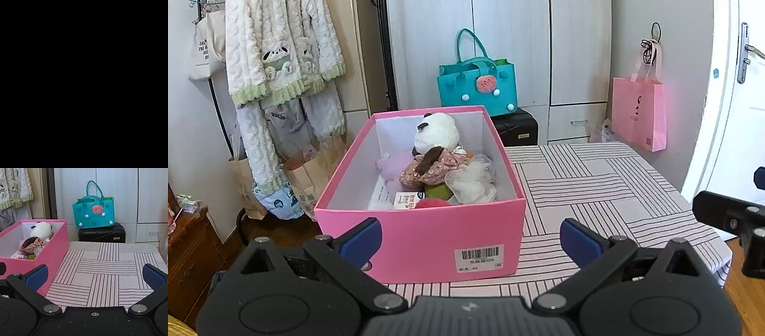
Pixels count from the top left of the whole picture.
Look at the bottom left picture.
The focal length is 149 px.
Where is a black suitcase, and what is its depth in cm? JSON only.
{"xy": [101, 234], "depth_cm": 108.6}
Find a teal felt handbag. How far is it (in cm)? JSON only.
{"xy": [94, 213], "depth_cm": 107.9}
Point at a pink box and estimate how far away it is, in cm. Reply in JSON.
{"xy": [49, 249], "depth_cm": 35.8}
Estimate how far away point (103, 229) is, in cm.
111.3
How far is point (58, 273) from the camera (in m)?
0.413
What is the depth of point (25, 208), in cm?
128.9
